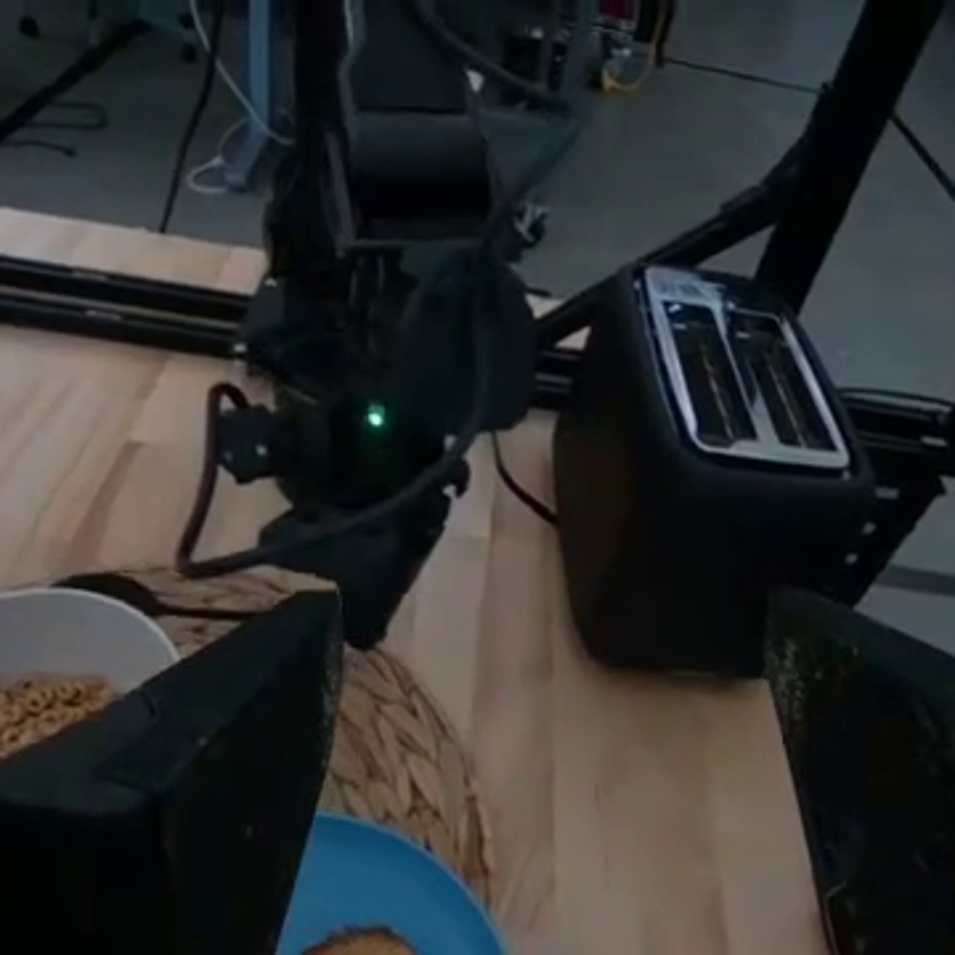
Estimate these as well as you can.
The up/down offset of the placemat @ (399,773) from the tool axis, in the end effector's frame, is 0.26 metres down.
I need to move sideways to line up with the plate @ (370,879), and the move is 0.07 metres to the left.
Only counting the approach direction, the placemat is forward of the fingertip plane by 0.30 metres.
The separation between the fingertips and the small white bowl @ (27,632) measures 0.42 metres.
The lateral offset of the placemat from the gripper fingertips is 0.06 metres to the left.
Only counting the approach direction, the plate is forward of the fingertip plane by 0.23 metres.
